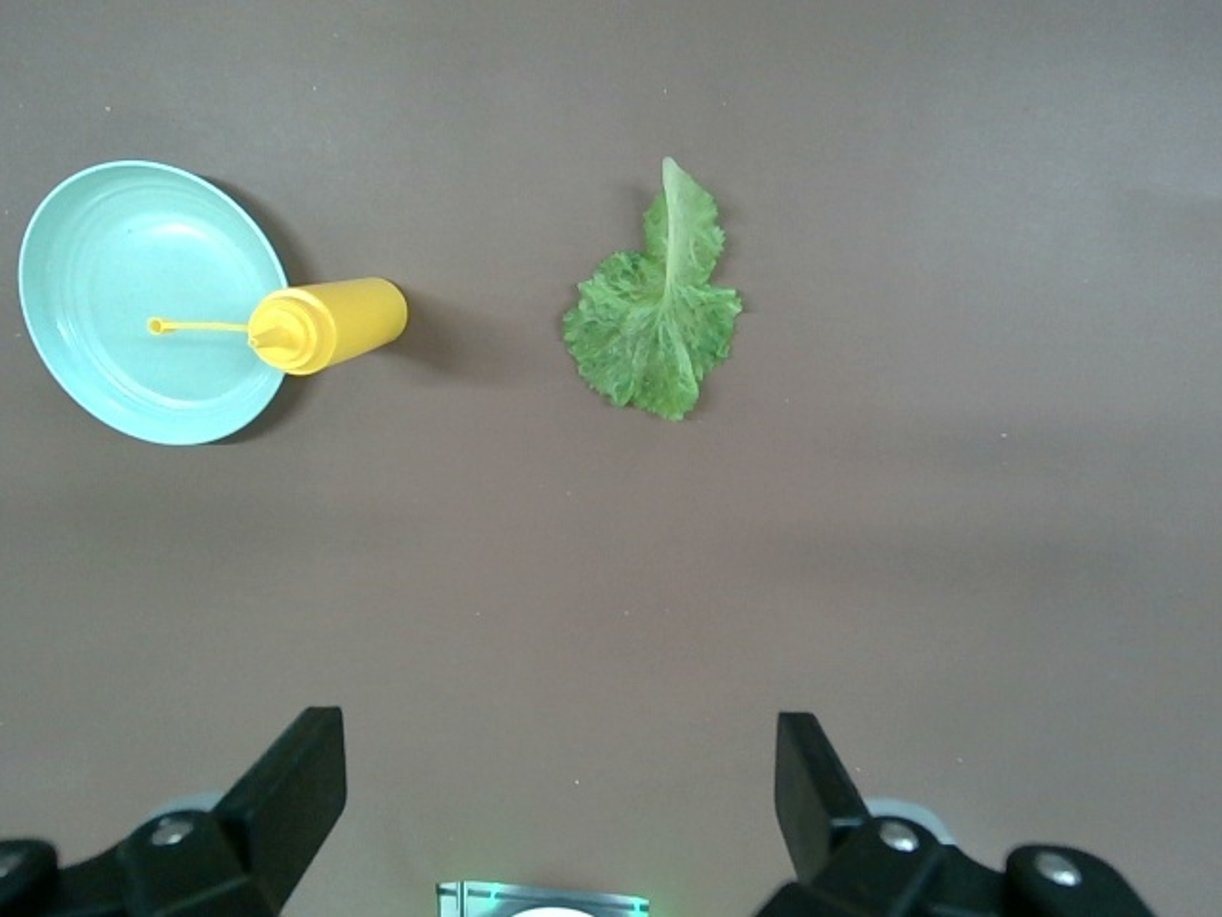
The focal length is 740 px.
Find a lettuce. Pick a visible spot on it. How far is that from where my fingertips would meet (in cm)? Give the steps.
Where the fingertips would meet: pixel (567, 731), depth ≈ 16.4 cm
Lettuce: pixel (653, 316), depth ≈ 51.6 cm
Ahead = object depth - fingertip depth = 51.6 - 16.4 = 35.2 cm
Right of the fingertips ≈ 3.7 cm
Down from the fingertips ≈ -16.2 cm
Distance = √(ahead² + right² + down²) = √(35.2² + 3.7² + (-16.2)²) = 38.9 cm
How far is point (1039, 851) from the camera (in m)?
0.10
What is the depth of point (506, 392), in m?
0.55
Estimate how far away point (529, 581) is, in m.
0.59
